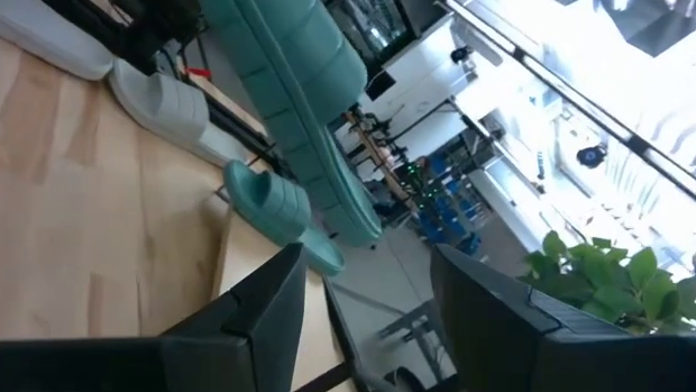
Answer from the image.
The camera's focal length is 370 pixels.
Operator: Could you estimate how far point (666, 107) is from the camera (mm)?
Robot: 2416 millimetres
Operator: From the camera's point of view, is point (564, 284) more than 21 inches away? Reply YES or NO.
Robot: NO
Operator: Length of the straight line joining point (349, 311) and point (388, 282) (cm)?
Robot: 126.3 centimetres
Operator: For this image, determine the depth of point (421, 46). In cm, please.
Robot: 543.2 centimetres
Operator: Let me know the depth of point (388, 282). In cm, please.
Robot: 409.2 centimetres
